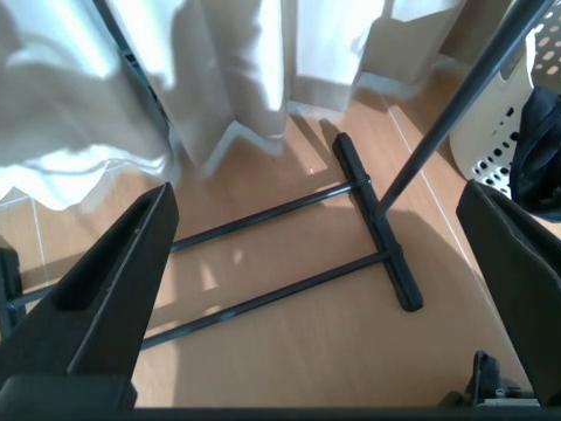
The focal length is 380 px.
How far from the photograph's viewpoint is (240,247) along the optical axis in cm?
80.4

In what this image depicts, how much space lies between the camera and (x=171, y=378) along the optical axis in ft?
2.38

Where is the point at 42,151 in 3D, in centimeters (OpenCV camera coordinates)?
(-41.2, -10.3, 67.2)

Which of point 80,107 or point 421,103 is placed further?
point 421,103

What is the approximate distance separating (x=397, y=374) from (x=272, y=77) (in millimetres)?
600

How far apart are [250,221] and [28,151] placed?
0.41 meters

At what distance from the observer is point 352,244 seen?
800mm

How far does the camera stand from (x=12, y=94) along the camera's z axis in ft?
1.84

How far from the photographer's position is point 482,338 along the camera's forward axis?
2.402ft

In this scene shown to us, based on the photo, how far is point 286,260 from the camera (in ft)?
2.60

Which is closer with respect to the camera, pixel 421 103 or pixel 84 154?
pixel 84 154

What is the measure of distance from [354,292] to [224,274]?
26.6cm

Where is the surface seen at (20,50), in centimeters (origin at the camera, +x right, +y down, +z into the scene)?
(-34.4, -21.2, 51.3)

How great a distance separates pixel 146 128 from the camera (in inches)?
26.71

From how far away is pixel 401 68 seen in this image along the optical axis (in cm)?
84.6

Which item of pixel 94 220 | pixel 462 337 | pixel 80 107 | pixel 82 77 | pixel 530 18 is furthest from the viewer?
pixel 94 220

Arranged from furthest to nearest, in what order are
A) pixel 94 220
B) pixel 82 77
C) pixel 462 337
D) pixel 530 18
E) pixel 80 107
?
pixel 94 220, pixel 462 337, pixel 80 107, pixel 82 77, pixel 530 18

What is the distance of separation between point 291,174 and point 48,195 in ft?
1.61

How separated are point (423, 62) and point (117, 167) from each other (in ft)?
2.33

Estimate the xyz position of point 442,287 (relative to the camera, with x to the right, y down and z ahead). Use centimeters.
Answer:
(32.9, 15.6, 76.6)

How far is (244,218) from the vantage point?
2.685ft

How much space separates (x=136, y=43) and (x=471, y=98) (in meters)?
0.40
